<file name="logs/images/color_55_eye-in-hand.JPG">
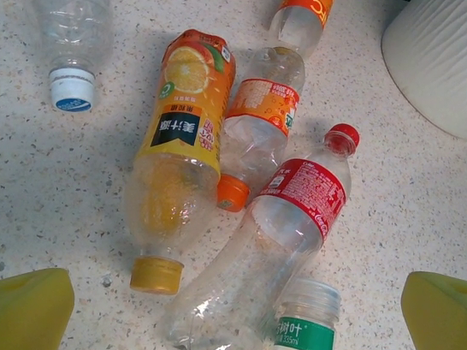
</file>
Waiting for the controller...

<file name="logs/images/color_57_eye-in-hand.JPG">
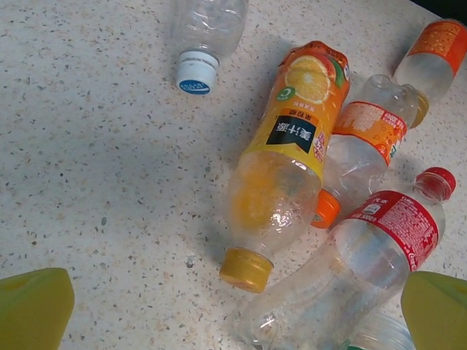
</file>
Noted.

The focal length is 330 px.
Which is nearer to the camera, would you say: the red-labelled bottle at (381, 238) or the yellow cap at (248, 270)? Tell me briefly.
Looks like the yellow cap.

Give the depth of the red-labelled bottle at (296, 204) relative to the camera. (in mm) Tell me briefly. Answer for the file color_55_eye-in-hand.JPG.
I'd estimate 235 mm.

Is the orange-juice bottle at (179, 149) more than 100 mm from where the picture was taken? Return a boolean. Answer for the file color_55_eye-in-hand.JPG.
true

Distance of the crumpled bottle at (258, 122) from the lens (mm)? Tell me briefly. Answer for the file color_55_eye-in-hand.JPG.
Depth: 266 mm.

